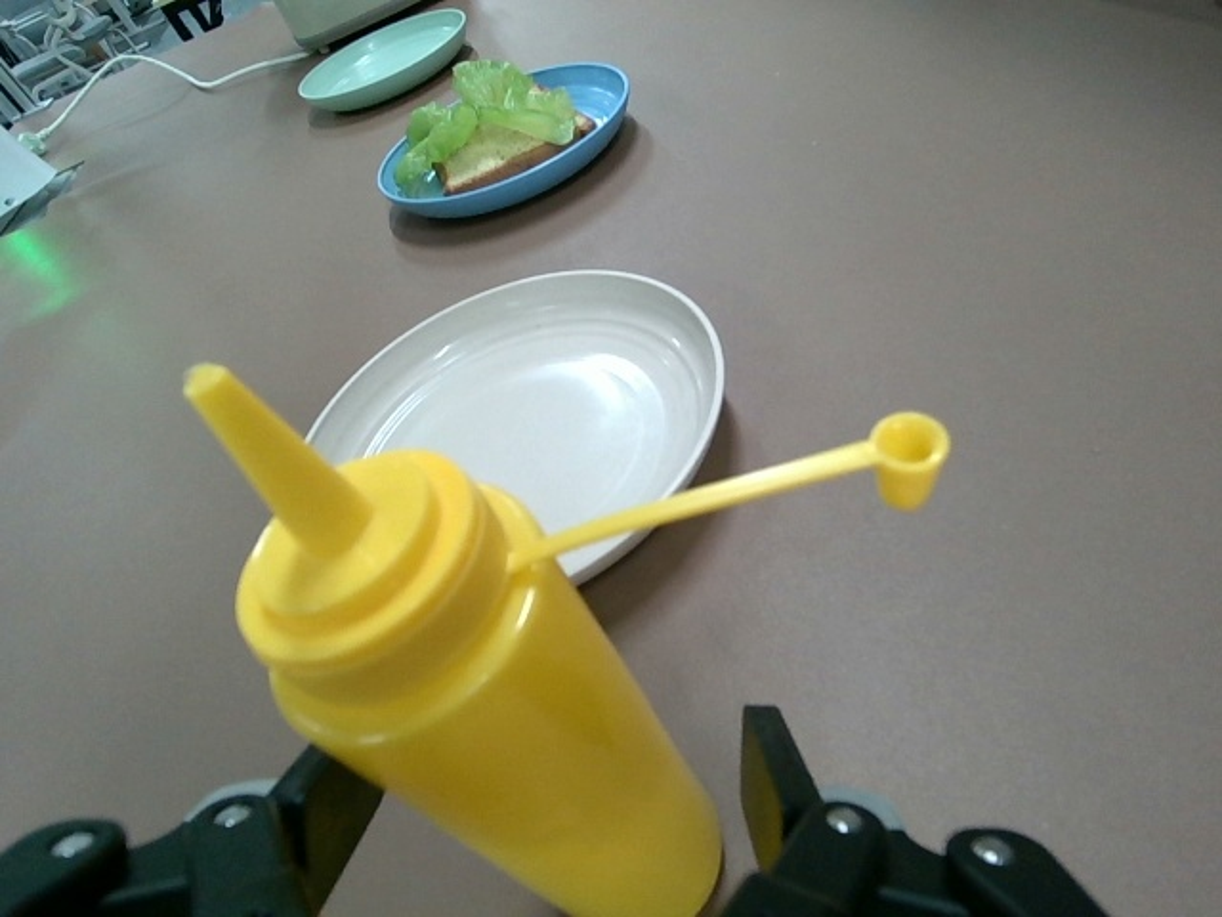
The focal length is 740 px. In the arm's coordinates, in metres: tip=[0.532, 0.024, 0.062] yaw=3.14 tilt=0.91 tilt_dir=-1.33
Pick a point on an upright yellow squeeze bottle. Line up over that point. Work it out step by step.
Upright yellow squeeze bottle: at (480, 688)
Spot straight below the gripper: (567, 730)
Error right in the image ≈ 0.013 m (measured in the arm's xy plane; from this camera angle, the point appears left of the landing spot)
Error up in the image ≈ -0.022 m (measured in the arm's xy plane; from this camera angle, the point appears above the landing spot)
Image right, in the arm's axes = (cos(yaw), sin(yaw)) = (cos(3.14), sin(3.14)) = (-1.000, 0.002)
Image up, in the arm's axes = (-sin(yaw), cos(yaw)) = (-0.002, -1.000)
Move = error right * image right + error up * image up = 0.013 * (-1.000, 0.002) + (-0.022) * (-0.002, -1.000) = (-0.013, 0.022) m
Target = tip + move = (0.532, 0.024) + (-0.013, 0.022) = (0.519, 0.046) m
Length of the move = sqrt((-0.013)^2 + 0.022^2) = 0.026 m
Lined up before the move (within 0.02 m)? 0.026 >= 0.02, so no
